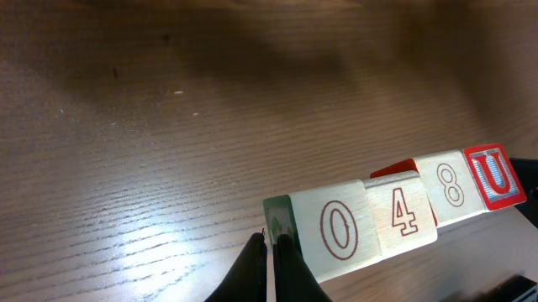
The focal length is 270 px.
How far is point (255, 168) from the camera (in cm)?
21.3
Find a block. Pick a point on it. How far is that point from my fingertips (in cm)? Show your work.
Where the fingertips would meet: at (268, 248), depth ≈ 9.5 cm
Block: at (397, 195), depth ≈ 10.4 cm
Forward = object depth − fingertip depth = 10.4 − 9.5 = 0.9 cm
Right of the fingertips ≈ 4.9 cm
Down from the fingertips ≈ -1.7 cm
Distance = √(forward² + right² + down²) = √(0.9² + 4.9² + (-1.7)²) = 5.3 cm
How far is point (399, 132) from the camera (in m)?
0.27
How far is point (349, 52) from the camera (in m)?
0.23
